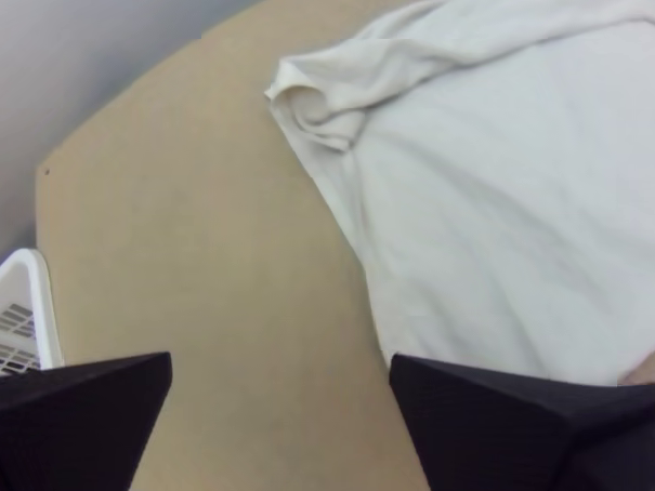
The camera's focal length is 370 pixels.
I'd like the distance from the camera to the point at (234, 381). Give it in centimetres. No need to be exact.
21cm
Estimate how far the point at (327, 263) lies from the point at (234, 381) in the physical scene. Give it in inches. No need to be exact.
4in
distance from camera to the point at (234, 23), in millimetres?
344mm
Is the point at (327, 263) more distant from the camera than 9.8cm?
Yes
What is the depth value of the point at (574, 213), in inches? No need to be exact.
8in
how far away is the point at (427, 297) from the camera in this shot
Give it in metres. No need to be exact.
0.21m
